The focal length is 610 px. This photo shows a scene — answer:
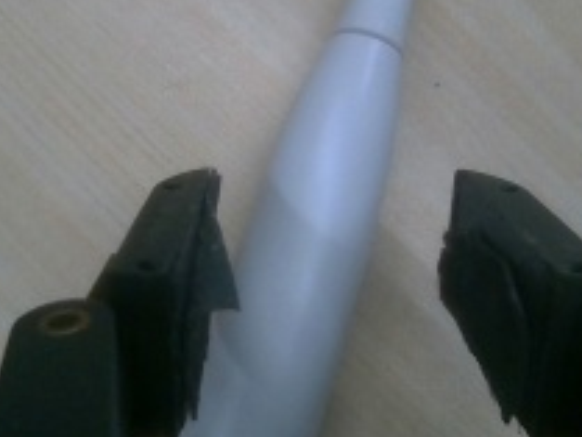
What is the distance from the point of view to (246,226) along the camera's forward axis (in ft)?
0.411

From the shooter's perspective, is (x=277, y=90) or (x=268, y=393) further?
(x=277, y=90)

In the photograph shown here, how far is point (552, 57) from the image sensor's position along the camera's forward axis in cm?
14.5

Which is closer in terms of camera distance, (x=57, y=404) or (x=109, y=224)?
(x=57, y=404)

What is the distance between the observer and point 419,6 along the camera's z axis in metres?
0.145

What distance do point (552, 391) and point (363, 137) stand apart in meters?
0.062

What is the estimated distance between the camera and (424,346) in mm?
134

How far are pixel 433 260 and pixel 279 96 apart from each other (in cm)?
5.1

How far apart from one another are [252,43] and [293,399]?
0.081 meters

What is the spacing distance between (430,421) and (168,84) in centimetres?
9.5

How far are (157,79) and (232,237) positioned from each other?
0.136ft

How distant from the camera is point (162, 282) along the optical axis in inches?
2.74

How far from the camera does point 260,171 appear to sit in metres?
0.138

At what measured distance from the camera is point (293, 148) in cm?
12.2

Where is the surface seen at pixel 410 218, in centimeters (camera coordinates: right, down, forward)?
(2.7, 0.0, 13.8)

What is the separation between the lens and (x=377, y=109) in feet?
0.408

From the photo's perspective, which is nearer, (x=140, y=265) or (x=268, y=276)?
(x=140, y=265)

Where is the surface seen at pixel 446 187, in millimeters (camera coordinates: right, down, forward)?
(36, -7, 139)

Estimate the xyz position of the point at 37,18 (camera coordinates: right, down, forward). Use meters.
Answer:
(-0.061, -0.048, 0.140)

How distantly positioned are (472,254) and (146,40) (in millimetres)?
93

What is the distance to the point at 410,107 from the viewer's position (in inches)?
5.58

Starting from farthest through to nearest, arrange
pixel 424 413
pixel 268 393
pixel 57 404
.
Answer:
1. pixel 424 413
2. pixel 268 393
3. pixel 57 404

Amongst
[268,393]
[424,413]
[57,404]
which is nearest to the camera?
[57,404]
